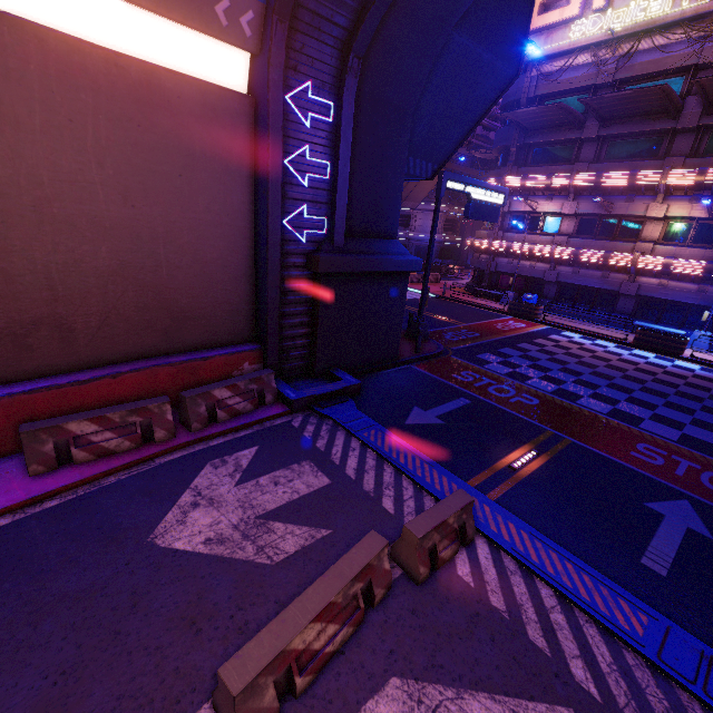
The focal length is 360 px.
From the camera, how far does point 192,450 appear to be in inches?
313

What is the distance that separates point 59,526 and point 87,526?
422 millimetres

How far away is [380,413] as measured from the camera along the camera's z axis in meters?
10.3

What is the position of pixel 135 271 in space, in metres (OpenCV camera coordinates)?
(-5.10, -1.97, 8.23)

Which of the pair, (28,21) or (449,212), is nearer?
(28,21)

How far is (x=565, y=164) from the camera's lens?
2536 cm

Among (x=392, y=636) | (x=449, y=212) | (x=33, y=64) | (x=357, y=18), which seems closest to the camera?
(x=392, y=636)

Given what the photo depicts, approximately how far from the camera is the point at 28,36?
5988mm

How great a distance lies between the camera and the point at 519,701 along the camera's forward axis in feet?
13.7

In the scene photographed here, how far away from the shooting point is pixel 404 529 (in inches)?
214

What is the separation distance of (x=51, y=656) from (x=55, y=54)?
925 cm

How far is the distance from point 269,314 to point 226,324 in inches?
49.4

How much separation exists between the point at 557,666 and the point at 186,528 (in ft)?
18.7

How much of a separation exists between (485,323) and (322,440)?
16736 mm

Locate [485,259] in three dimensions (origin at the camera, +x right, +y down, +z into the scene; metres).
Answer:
(11.05, -8.37, 30.61)

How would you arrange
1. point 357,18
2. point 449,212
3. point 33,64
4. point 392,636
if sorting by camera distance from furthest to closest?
point 449,212 > point 357,18 > point 33,64 > point 392,636

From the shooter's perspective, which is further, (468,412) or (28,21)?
(468,412)

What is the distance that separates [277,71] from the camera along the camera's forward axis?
8.18 metres

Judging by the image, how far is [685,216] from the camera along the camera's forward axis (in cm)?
2066

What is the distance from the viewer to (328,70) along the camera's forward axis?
29.8 ft

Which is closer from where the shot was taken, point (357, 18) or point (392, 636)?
point (392, 636)

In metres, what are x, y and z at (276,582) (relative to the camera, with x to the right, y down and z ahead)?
(-1.18, 3.33, 5.26)

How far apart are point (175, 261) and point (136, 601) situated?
23.0 ft
